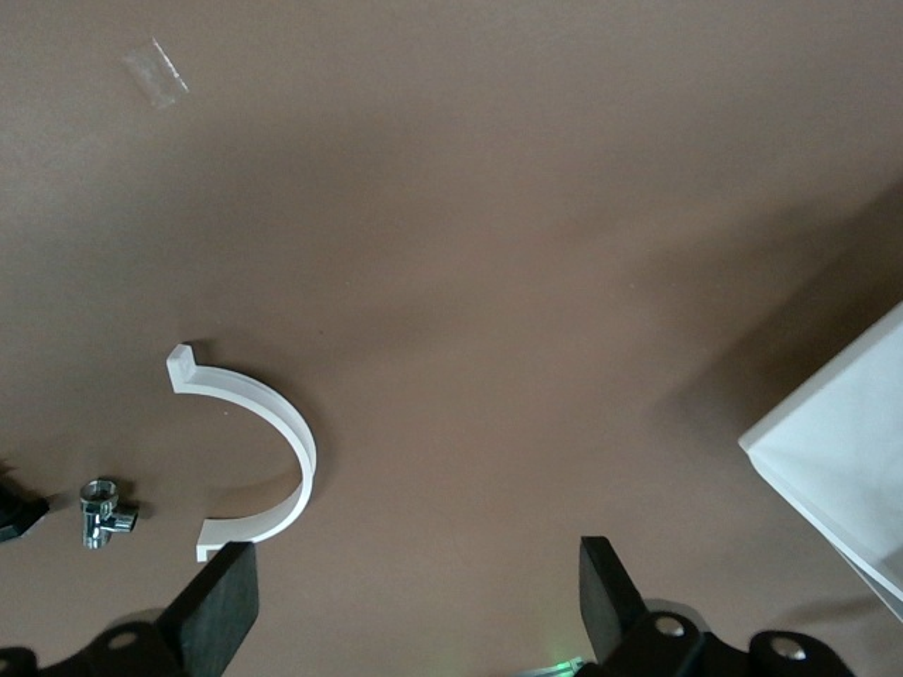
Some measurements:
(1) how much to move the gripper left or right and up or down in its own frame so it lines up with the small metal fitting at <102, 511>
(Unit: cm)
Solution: 26.4 to the left and 8.9 down
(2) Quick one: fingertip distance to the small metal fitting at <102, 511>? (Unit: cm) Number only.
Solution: 37.2
